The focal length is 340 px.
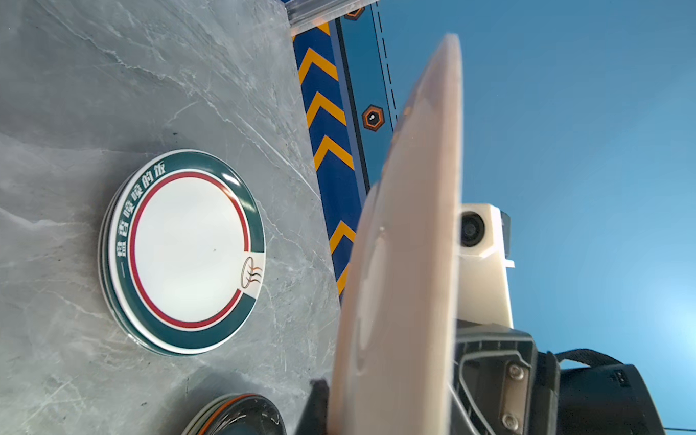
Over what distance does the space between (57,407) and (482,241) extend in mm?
308

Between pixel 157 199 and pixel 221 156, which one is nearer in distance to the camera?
pixel 157 199

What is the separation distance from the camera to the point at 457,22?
57.2cm

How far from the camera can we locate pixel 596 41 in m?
0.503

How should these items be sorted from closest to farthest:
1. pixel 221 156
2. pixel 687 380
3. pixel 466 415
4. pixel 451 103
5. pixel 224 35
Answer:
1. pixel 451 103
2. pixel 466 415
3. pixel 221 156
4. pixel 224 35
5. pixel 687 380

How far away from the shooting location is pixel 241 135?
0.455m

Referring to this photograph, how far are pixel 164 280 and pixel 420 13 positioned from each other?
56.1 cm

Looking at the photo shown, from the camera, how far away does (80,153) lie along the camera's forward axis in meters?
0.276

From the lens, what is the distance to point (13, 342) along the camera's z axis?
227 millimetres

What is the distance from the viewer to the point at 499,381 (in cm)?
17.3

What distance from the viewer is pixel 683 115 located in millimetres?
479

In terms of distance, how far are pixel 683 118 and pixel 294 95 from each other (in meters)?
0.582

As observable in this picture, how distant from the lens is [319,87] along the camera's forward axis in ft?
2.229

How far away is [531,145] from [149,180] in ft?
1.788

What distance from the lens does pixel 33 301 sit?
239mm

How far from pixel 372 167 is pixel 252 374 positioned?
1.296ft

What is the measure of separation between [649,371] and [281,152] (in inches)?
25.83

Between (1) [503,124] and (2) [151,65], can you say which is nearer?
(2) [151,65]

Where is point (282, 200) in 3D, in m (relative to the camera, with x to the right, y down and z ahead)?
(-0.100, -0.026, 0.523)

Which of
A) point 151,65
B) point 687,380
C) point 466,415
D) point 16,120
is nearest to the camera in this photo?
point 466,415

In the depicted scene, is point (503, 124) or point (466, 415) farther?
point (503, 124)

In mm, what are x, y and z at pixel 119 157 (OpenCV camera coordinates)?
(-204, -50, 305)

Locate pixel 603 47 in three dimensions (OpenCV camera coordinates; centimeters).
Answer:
(38.1, -23.7, 50.1)
